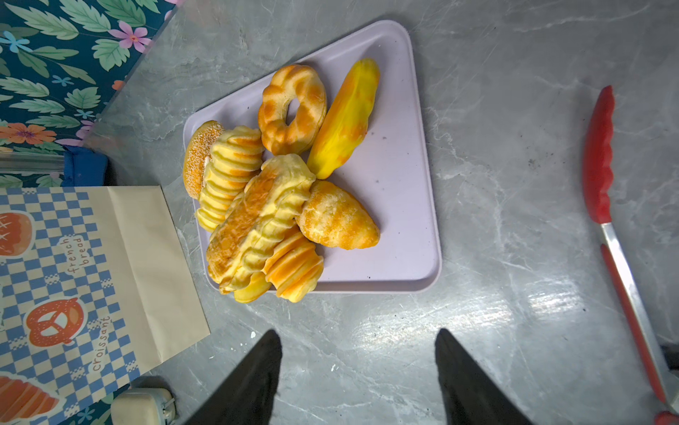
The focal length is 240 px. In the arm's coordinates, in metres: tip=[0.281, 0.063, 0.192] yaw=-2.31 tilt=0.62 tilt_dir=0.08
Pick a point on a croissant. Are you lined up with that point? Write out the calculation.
Croissant: pixel (336, 222)
Going straight down, the gripper lands at: (430, 246)
Offset right in the picture ≈ -0.089 m
Offset up in the picture ≈ 0.024 m
Picture right, in the arm's axes = (cos(yaw), sin(yaw)) = (cos(-2.31), sin(-2.31)) = (-0.674, -0.739)
Picture up, in the arm's axes = (-sin(yaw), cos(yaw)) = (0.739, -0.674)
Move = offset right × picture right + offset up × picture up = -0.089 × (-0.674, -0.739) + 0.024 × (0.739, -0.674) = (0.078, 0.050) m
Goal = tip + move = (0.281, 0.063) + (0.078, 0.050) = (0.359, 0.113) m
Length of the move = √(0.078² + 0.050²) = 0.093 m
Lined up (within 0.02 m)? 0.093 ≥ 0.02, so no
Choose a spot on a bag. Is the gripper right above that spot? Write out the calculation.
Bag: pixel (102, 313)
Going straight down, the gripper lands at: (430, 246)
Offset right in the picture ≈ -0.386 m
Offset up in the picture ≈ -0.092 m
Picture right, in the arm's axes = (cos(yaw), sin(yaw)) = (cos(-2.31), sin(-2.31)) = (-0.674, -0.739)
Picture up, in the arm's axes = (-sin(yaw), cos(yaw)) = (0.739, -0.674)
Move = offset right × picture right + offset up × picture up = -0.386 × (-0.674, -0.739) + (-0.092) × (0.739, -0.674) = (0.192, 0.347) m
Goal = tip + move = (0.281, 0.063) + (0.192, 0.347) = (0.473, 0.410) m
Length of the move = √(0.192² + 0.347²) = 0.397 m
Lined up (within 0.02 m)? 0.397 ≥ 0.02, so no
